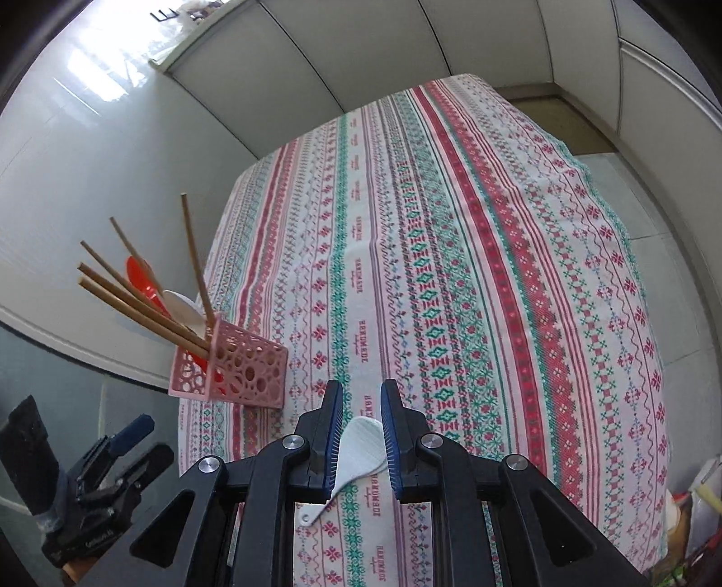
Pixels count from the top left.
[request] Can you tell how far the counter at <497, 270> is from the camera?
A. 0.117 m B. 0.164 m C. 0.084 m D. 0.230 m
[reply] D
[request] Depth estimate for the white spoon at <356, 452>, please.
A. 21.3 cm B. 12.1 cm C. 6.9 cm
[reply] A
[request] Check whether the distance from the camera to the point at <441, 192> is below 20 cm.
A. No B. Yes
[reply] A
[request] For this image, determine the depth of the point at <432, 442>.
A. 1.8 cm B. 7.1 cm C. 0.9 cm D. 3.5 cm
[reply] B
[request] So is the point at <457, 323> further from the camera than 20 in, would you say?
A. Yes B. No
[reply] B
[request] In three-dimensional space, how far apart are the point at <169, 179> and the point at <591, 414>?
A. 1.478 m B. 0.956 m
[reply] B
